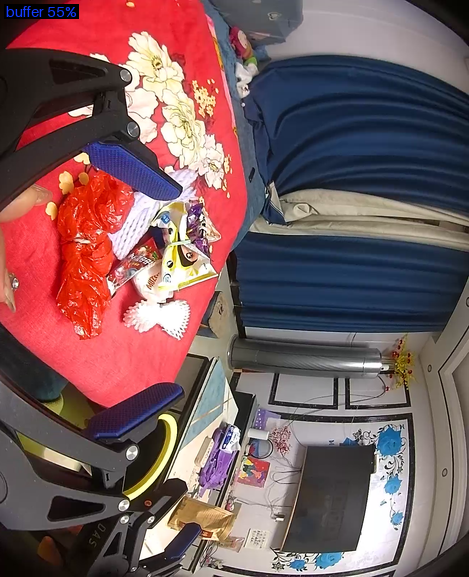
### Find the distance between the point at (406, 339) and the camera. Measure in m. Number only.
2.16

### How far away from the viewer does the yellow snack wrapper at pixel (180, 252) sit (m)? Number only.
0.27

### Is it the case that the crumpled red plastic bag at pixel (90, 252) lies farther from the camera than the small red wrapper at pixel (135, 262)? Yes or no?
No.

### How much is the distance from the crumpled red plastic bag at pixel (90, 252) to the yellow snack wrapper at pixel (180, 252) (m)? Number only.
0.12

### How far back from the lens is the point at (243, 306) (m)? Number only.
2.50

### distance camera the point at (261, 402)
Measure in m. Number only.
2.31

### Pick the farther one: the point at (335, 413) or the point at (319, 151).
point at (335, 413)

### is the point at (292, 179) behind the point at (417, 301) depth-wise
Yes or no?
No.

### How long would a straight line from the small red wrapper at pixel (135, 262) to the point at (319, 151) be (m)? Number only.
1.70

